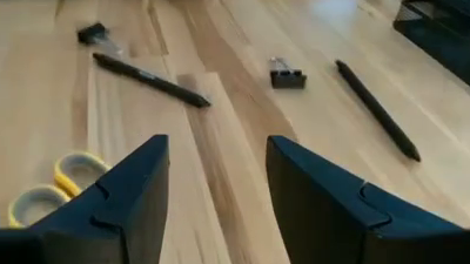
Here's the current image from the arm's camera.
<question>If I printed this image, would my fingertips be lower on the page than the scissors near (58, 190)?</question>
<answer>no</answer>
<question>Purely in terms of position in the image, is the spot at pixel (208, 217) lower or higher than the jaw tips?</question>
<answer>lower</answer>
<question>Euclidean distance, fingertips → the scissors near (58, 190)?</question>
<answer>roughly 7.4in</answer>
